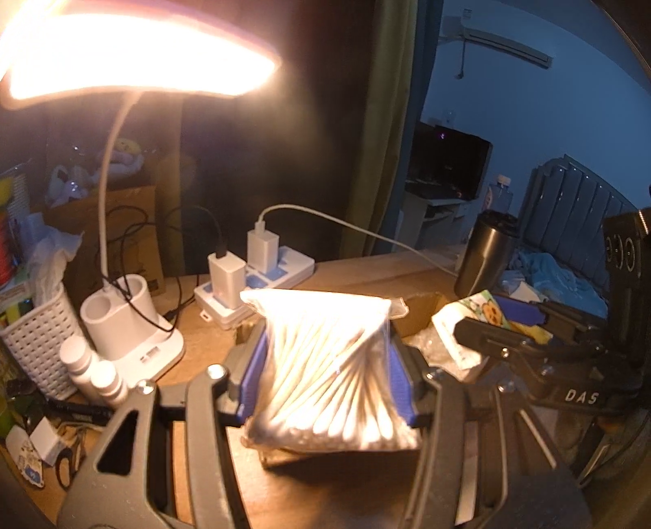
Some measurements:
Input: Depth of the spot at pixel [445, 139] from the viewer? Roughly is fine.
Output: 147 cm.
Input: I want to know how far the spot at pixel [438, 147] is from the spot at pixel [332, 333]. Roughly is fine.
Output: 186 cm.
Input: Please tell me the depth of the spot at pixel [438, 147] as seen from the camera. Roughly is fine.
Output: 152 cm.
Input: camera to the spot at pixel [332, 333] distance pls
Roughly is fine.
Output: 10 cm.
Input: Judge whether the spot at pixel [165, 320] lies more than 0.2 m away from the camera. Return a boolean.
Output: True
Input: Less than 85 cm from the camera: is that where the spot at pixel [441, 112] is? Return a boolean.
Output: False
